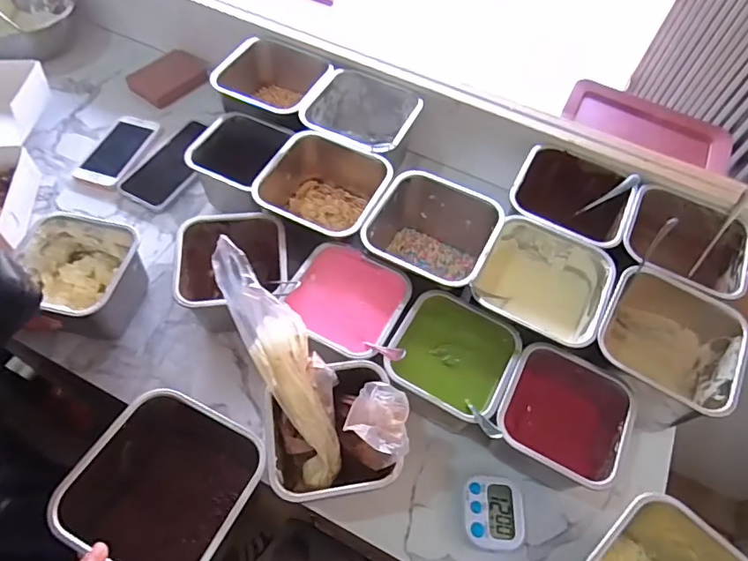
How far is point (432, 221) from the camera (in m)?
0.552
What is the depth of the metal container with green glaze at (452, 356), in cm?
53.1
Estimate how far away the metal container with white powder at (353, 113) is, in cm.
70.2
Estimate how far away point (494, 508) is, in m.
0.488
